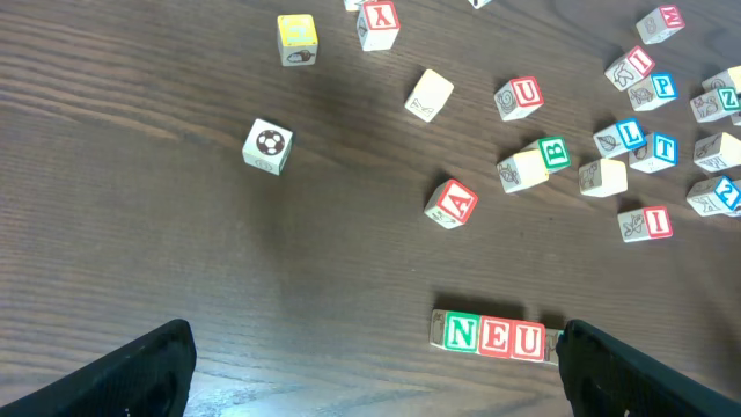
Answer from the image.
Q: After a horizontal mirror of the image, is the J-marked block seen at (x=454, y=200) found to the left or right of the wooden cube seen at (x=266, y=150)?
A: left
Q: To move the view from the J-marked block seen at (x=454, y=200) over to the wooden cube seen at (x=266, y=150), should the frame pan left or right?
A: left
